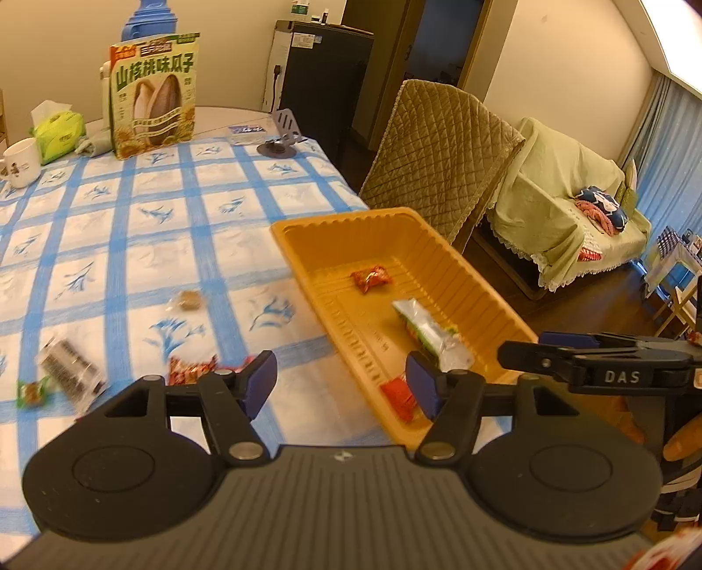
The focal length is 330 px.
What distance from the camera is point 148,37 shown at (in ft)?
1.320

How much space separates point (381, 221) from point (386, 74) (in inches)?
103.68

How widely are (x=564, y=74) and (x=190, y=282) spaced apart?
2.655m

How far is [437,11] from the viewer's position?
7.028 feet

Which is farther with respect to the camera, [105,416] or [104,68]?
[104,68]

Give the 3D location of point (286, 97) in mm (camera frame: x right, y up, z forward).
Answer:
(-191, 613, 984)

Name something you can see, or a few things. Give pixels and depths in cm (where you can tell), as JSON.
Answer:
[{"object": "mug", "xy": [20, 162]}, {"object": "silver-green pouch", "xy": [432, 336], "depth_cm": 34.6}, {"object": "sunflower-seed box", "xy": [152, 94], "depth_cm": 49.4}, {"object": "orange tray", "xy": [456, 272], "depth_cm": 39.6}, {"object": "red candy", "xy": [191, 368], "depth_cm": 26.5}, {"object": "tissue pack", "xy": [59, 132]}]

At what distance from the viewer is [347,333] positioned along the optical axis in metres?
0.355

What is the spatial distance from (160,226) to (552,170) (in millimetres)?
2307

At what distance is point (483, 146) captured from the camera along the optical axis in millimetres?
740

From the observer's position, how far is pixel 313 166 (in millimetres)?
639

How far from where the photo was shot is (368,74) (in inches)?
102.22

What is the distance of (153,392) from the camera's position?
0.078 metres

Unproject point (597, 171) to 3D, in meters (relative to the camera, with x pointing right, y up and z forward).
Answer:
(2.362, 0.982, 2.228)

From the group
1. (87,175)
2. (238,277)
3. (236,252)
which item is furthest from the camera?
(87,175)

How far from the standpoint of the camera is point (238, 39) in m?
0.995

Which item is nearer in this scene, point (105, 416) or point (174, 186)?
point (105, 416)

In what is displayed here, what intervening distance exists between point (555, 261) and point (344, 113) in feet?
4.517
